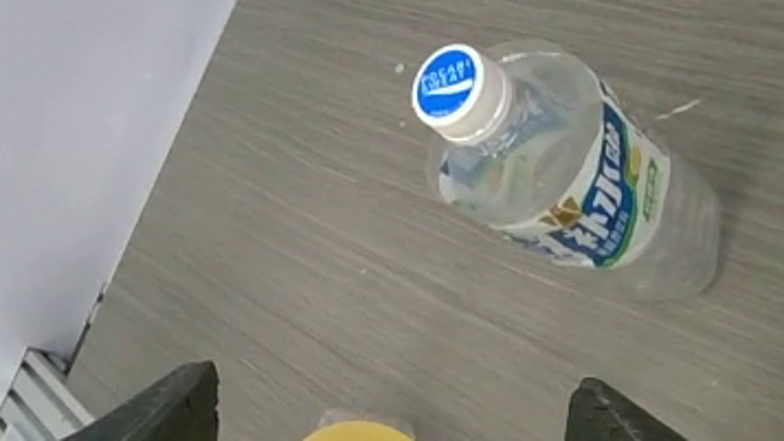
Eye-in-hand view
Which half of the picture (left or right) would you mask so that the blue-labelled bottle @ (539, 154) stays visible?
left
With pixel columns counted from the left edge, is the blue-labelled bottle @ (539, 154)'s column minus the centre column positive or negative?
positive
